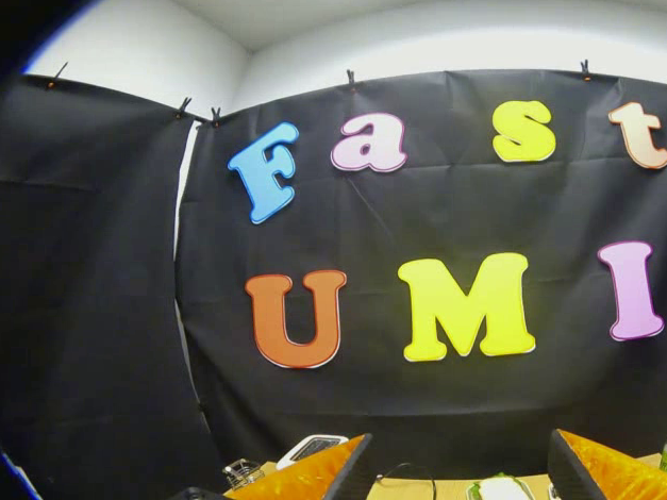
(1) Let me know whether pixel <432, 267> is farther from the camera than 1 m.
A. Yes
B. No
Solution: B. No
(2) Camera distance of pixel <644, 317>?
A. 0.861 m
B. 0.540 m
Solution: B. 0.540 m
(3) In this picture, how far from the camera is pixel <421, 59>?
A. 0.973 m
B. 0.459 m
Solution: A. 0.973 m
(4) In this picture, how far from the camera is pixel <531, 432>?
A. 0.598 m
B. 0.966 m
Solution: A. 0.598 m
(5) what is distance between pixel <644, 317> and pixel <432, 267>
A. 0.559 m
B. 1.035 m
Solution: A. 0.559 m
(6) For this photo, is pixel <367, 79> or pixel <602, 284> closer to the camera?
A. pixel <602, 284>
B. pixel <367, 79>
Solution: A. pixel <602, 284>
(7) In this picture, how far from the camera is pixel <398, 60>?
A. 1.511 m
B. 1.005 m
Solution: B. 1.005 m
